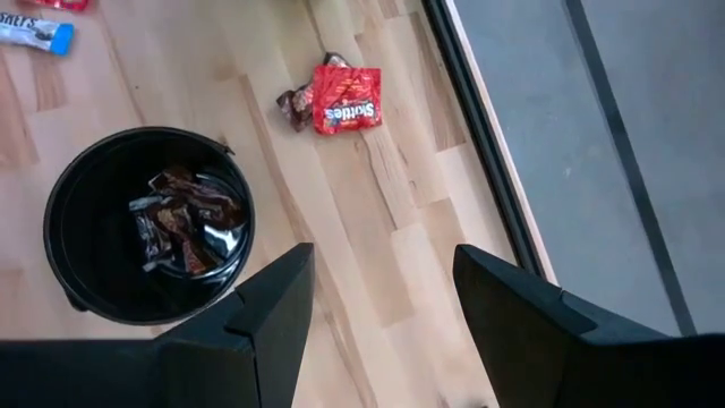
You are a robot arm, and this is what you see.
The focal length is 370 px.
How far past the fingertips, in the pointing direction, is the red pack at (346, 103), in inches?

The forward offset of the red pack at (346, 103) from the gripper's fingertips along the gripper's axis is 12.8 inches.

How far forward until the jaws are level with the round black plastic cup at (94, 249), in inches?

The along-axis distance from the fingertips to the round black plastic cup at (94, 249) works out to 7.0 inches.

How far must the arm move sideways so the gripper is aligned with the red pack at (346, 103), in inches?

To line the gripper up with the red pack at (346, 103), it needs to move 1.1 inches to the left.

How far up or down in the gripper frame must the TCP shift to be aligned with the red pack at (346, 103), in inches?

The up/down move of the end effector in its own frame that lines it up with the red pack at (346, 103) is 0.5 inches up.

Quick one: lateral offset from the jaws to the round black plastic cup at (94, 249), in inches?

Measured left/right from the fingertips, the round black plastic cup at (94, 249) sits 9.3 inches to the left.

